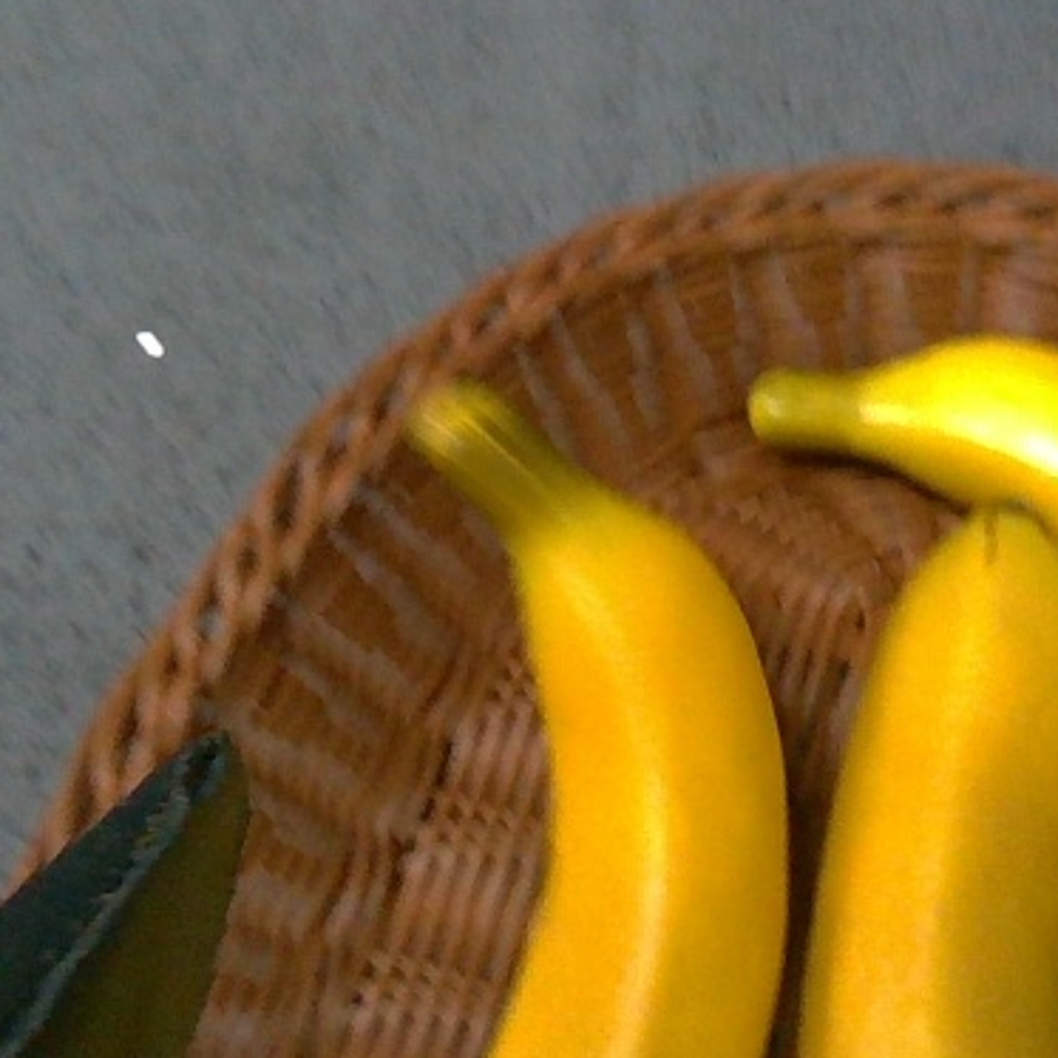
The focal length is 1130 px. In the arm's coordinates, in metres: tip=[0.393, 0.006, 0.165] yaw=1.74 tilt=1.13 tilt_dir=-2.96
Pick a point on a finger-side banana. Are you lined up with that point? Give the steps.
Finger-side banana: pixel (934, 1050)
Spot straight below the gripper: (619, 986)
Error right in the picture ≈ 0.048 m
Error up in the picture ≈ -0.009 m
Picture right, in the arm's axes = (cos(yaw), sin(yaw)) = (cos(1.74), sin(1.74)) = (-0.168, 0.986)
Picture up, in the arm's axes = (-sin(yaw), cos(yaw)) = (-0.986, -0.168)
Move = error right * picture right + error up * picture up = 0.048 * (-0.168, 0.986) + (-0.009) * (-0.986, -0.168) = (0.001, 0.049) m
Goal = tip + move = (0.393, 0.006) + (0.001, 0.049) = (0.394, 0.055) m
Distance to move = sqrt(0.001^2 + 0.049^2) = 0.049 m
Lined up (within 0.02 m)? 0.049 >= 0.02, so no
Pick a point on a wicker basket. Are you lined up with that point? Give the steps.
Wicker basket: pixel (341, 631)
Spot straight below the gripper: (619, 986)
Error right in the picture ≈ -0.051 m
Error up in the picture ≈ 0.064 m
Picture right, in the arm's axes = (cos(yaw), sin(yaw)) = (cos(1.74), sin(1.74)) = (-0.168, 0.986)
Picture up, in the arm's axes = (-sin(yaw), cos(yaw)) = (-0.986, -0.168)
Move = error right * picture right + error up * picture up = -0.051 * (-0.168, 0.986) + 0.064 * (-0.986, -0.168) = (-0.055, -0.061) m
Goal = tip + move = (0.393, 0.006) + (-0.055, -0.061) = (0.338, -0.055) m
Distance to move = sqrt((-0.055)^2 + (-0.061)^2) = 0.082 m
Lined up (within 0.02 m)? 0.082 >= 0.02, so no
